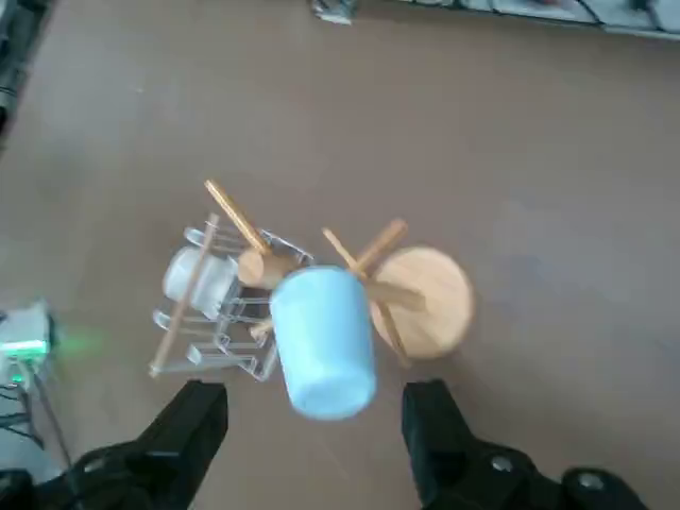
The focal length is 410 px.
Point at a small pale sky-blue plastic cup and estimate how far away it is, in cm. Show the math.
Position in the image: (320, 303)
Opposite edges: (312, 267), (339, 418)
Size in the image = √((339 - 312)² + (418 - 267)²) = 153 px
Real size ≈ 10.3 cm
Distance from the camera = focal length · real size / size in the image = 410 · 10.3 / 153 = 27.6 cm
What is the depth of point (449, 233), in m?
0.568
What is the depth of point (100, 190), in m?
1.056
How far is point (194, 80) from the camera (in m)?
0.912
